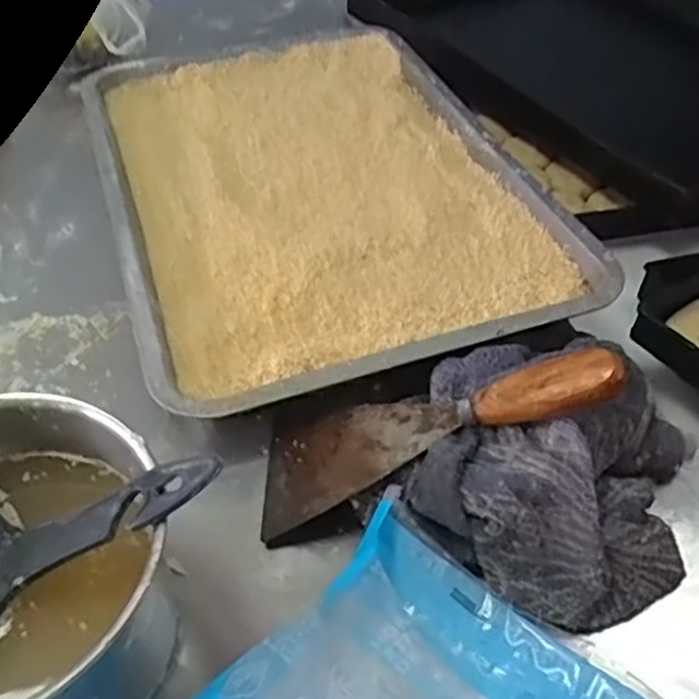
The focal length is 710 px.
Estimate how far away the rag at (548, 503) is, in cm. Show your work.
Edges: (580, 338), (578, 633)
True span ≈ 16.9 cm
Span in the image = √((580 − 578)² + (633 − 338)²) = 295 px
Depth = focal length × true span / span in the image = 710 × 16.9 / 295 = 40.7 cm
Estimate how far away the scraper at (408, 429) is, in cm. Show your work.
Edges: (262, 509), (620, 353)
True span ≈ 22.3 cm
Span in the image = √((620 − 262)² + (509 − 353)²) = 391 px
Depth = focal length × true span / span in the image = 710 × 22.3 / 391 = 40.5 cm
